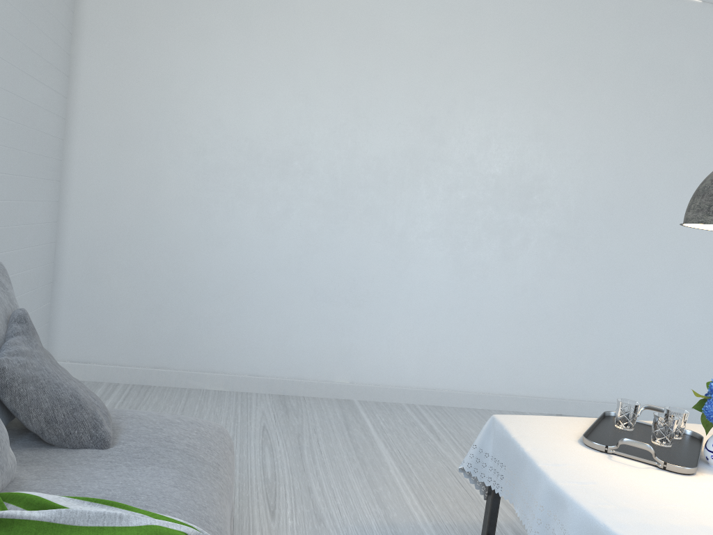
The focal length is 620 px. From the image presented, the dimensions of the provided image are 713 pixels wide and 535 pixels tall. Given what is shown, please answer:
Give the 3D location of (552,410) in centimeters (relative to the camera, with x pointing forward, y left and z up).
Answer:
(536, -170, -114)

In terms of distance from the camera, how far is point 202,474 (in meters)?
2.23

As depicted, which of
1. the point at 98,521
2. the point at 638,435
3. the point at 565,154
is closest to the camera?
the point at 98,521

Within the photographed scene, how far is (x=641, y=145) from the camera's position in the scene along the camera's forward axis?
17.2 ft

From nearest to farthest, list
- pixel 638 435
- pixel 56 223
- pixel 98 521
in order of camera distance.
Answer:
pixel 98 521, pixel 638 435, pixel 56 223

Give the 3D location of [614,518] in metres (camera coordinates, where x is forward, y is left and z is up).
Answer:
(1.76, -0.73, -0.68)

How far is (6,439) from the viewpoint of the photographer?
182cm

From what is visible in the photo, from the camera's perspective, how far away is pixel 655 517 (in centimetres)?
179

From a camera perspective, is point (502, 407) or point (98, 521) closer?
point (98, 521)

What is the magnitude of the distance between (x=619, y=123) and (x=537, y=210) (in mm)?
1013

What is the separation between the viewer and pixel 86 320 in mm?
4612

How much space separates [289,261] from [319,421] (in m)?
1.26

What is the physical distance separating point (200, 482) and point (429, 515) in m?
1.45

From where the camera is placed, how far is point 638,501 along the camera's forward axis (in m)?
1.89

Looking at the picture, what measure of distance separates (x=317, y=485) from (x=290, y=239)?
2061 millimetres

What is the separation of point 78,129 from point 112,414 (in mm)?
2716

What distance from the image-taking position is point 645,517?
178cm

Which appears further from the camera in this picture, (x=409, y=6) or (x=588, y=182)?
(x=588, y=182)

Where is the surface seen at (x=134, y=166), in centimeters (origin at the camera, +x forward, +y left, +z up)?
(455, 164, 83)

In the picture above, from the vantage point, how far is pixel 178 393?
4611 millimetres

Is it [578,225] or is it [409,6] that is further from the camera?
[578,225]

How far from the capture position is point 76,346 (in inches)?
182

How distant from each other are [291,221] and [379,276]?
84 centimetres
